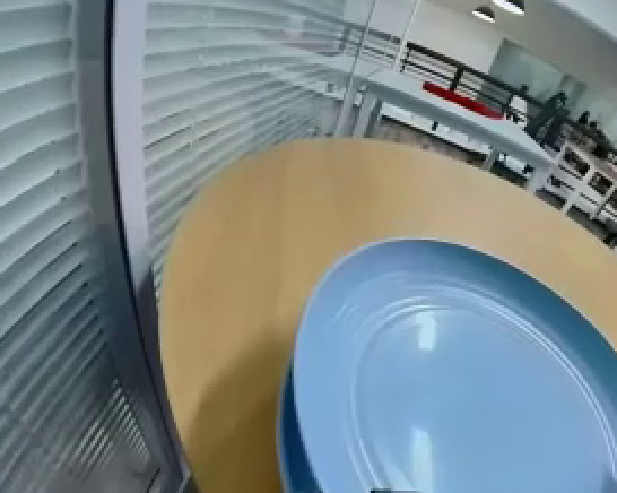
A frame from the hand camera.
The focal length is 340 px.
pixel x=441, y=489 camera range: 0.119 metres
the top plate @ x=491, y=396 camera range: 0.150 metres
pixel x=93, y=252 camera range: 0.282 metres
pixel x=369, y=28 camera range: 1.146 metres
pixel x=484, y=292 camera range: 0.182 metres
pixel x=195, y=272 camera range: 0.298 metres
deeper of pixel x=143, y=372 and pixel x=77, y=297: pixel x=143, y=372
